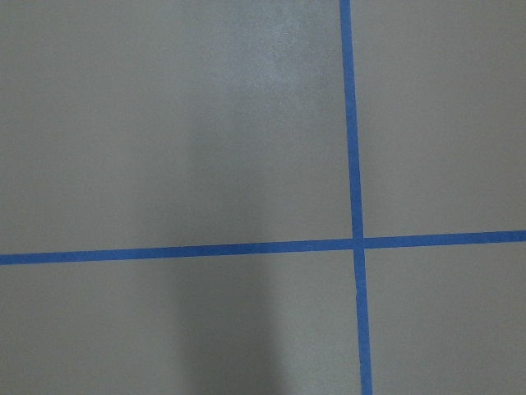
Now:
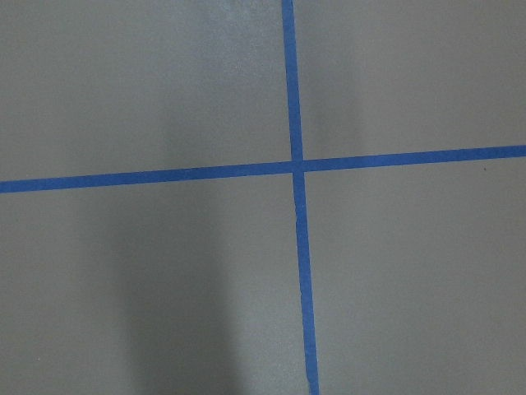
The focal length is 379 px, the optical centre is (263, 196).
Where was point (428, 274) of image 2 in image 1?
[486, 351]
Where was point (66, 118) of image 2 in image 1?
[148, 195]
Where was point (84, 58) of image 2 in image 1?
[166, 142]
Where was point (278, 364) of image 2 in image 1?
out of view
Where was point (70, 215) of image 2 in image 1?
[148, 283]
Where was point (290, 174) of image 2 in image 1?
[351, 251]
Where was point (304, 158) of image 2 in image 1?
[364, 236]
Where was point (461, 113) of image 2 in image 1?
[516, 196]
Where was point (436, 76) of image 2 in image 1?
[491, 161]
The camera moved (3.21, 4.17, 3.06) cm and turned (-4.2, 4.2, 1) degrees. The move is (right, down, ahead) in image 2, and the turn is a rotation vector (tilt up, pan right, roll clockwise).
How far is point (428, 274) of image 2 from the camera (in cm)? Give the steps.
In image 1: (486, 351)
Lens distortion: small
Without the rotation = (486, 351) rotated by (4.2, -4.2, -1) degrees = (447, 311)
Parallax in y = 311 - 274 = 37 px
Pixels from centre = 311 - 196 = 115 px
Depth = (focal length * move down - pixels from centre * move ahead) / parallax = (379 * 4.17 - 115 * 3.06) / 37 = (1580.43 - 351.9) / 37 = 1228.53 / 37 = 33.2 cm
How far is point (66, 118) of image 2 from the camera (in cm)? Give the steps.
In image 1: (148, 195)
Lens distortion: small
Without the rotation = (148, 195) rotated by (4.2, -4.2, -1) degrees = (116, 169)
Parallax in y = 169 - 118 = 51 px
Pixels from centre = 169 - 196 = -27 px
Depth = (focal length * move down - pixels from centre * move ahead) / parallax = (379 * 4.17 - (-27) * 3.06) / 51 = (1580.43 - (-82.62)) / 51 = 1663.05 / 51 = 32.6 cm
